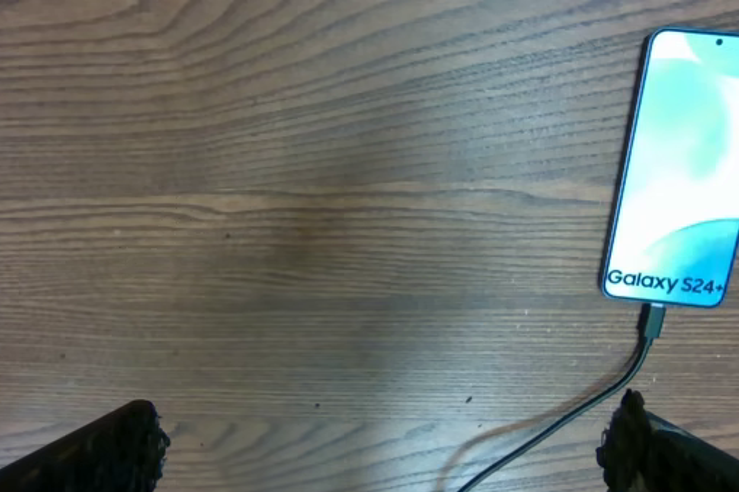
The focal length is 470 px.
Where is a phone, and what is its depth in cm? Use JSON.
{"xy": [712, 70], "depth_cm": 26.3}
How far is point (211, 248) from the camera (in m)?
0.309
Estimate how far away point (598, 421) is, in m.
0.320
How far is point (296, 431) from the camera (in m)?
0.333
